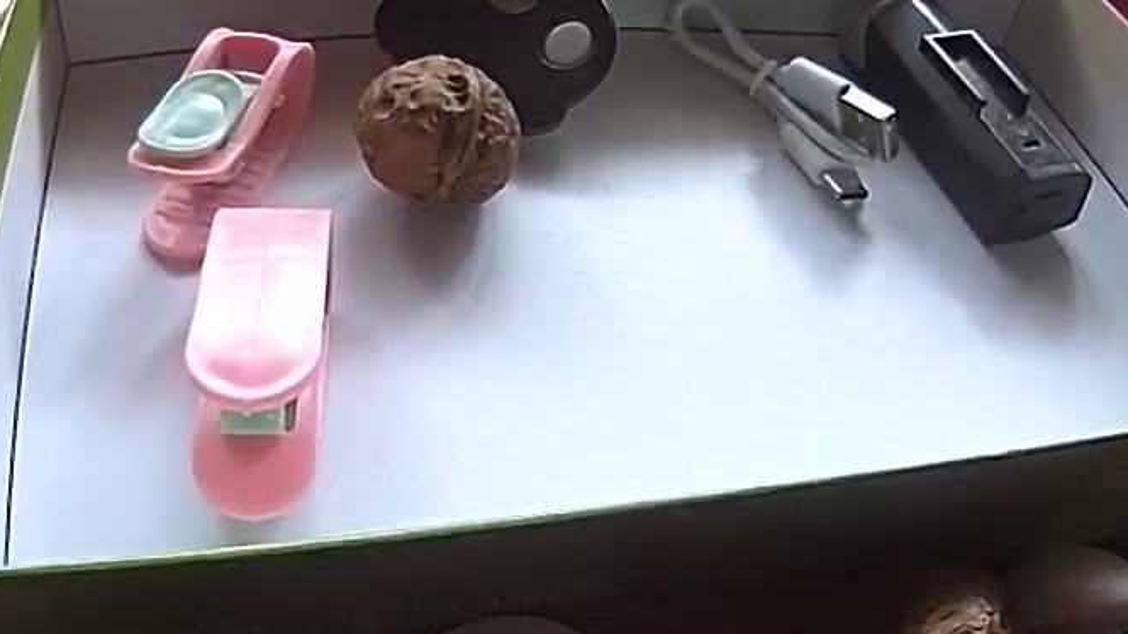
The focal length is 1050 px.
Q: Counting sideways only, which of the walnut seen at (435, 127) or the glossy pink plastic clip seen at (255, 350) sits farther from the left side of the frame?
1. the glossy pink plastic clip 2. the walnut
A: 2.
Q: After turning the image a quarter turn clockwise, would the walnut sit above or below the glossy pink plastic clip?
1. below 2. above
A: 1.
